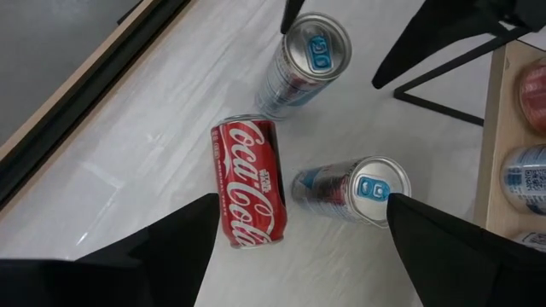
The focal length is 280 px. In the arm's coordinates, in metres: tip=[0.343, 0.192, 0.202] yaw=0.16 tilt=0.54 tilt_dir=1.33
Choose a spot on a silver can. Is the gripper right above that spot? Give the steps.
Silver can: at (311, 58)
Where the gripper would land: (251, 199)
Offset right in the image: about 0.034 m
Offset up in the image: about 0.103 m
Image right, in the arm's axes = (cos(yaw), sin(yaw)) = (cos(0.16), sin(0.16)) = (0.987, 0.159)
Image up, in the arm's axes = (-sin(yaw), cos(yaw)) = (-0.159, 0.987)
Move = offset right * image right + offset up * image up = 0.034 * (0.987, 0.159) + 0.103 * (-0.159, 0.987) = (0.017, 0.107) m
Target = tip + move = (0.343, 0.192) + (0.017, 0.107) = (0.360, 0.299) m
Length of the move = sqrt(0.017^2 + 0.107^2) = 0.108 m
Lined up (within 0.02 m)? 0.108 >= 0.02, so no
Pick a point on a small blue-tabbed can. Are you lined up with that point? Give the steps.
Small blue-tabbed can: at (524, 165)
Where the gripper would land: (251, 199)
Offset right in the image: about 0.181 m
Offset up in the image: about 0.023 m
Image right, in the arm's axes = (cos(yaw), sin(yaw)) = (cos(0.16), sin(0.16)) = (0.987, 0.159)
Image up, in the arm's axes = (-sin(yaw), cos(yaw)) = (-0.159, 0.987)
Move = offset right * image right + offset up * image up = 0.181 * (0.987, 0.159) + 0.023 * (-0.159, 0.987) = (0.175, 0.051) m
Target = tip + move = (0.343, 0.192) + (0.175, 0.051) = (0.518, 0.243) m
Length of the move = sqrt(0.175^2 + 0.051^2) = 0.182 m
Lined up (within 0.02 m)? 0.182 >= 0.02, so no
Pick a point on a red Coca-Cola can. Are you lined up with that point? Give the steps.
Red Coca-Cola can: at (245, 148)
Where the gripper would land: (251, 199)
Offset right in the image: about -0.006 m
Offset up in the image: about 0.046 m
Image right, in the arm's axes = (cos(yaw), sin(yaw)) = (cos(0.16), sin(0.16)) = (0.987, 0.159)
Image up, in the arm's axes = (-sin(yaw), cos(yaw)) = (-0.159, 0.987)
Move = offset right * image right + offset up * image up = -0.006 * (0.987, 0.159) + 0.046 * (-0.159, 0.987) = (-0.013, 0.044) m
Target = tip + move = (0.343, 0.192) + (-0.013, 0.044) = (0.330, 0.236) m
Length of the move = sqrt((-0.013)^2 + 0.044^2) = 0.046 m
Lined up (within 0.02 m)? 0.046 >= 0.02, so no
